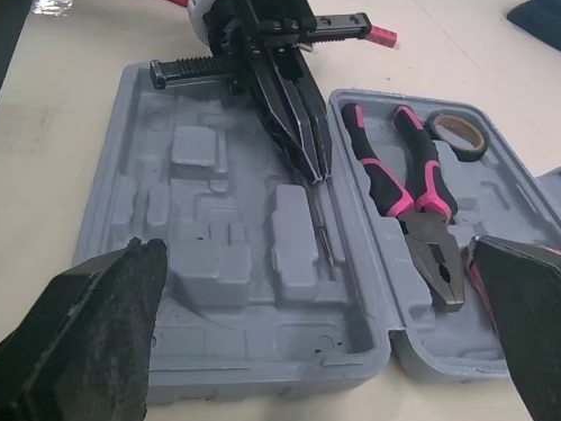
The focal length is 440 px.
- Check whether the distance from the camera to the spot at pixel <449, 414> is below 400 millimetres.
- yes
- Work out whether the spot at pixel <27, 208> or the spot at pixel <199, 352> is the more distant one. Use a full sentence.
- Checking the spot at pixel <27, 208> against the spot at pixel <199, 352>, the farther from the camera turns out to be the spot at pixel <27, 208>.
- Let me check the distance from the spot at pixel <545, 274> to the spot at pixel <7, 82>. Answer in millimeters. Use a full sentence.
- Taking depth into account, the spot at pixel <545, 274> and the spot at pixel <7, 82> are 296 millimetres apart.
